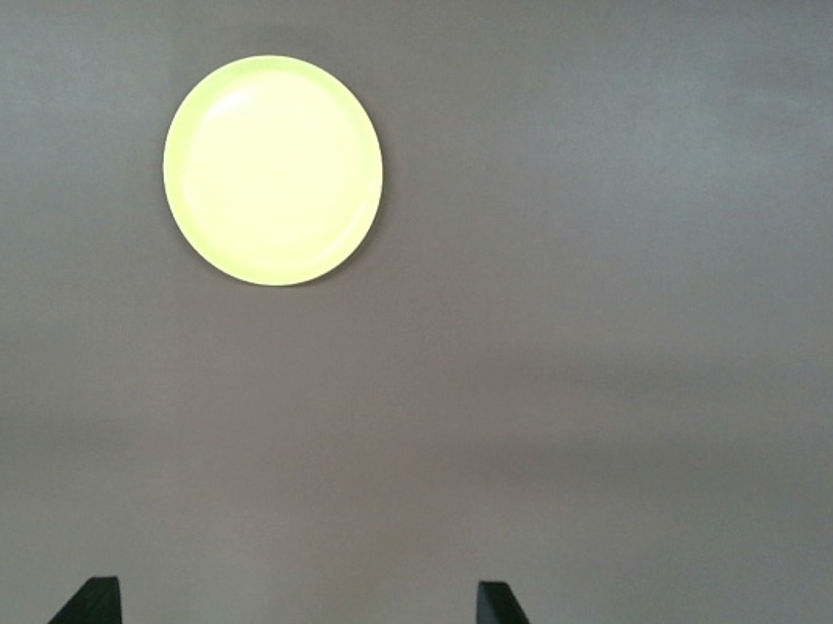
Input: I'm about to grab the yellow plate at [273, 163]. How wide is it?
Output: It's about 185 mm across.
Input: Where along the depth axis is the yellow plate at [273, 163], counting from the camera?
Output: The depth is 518 mm.
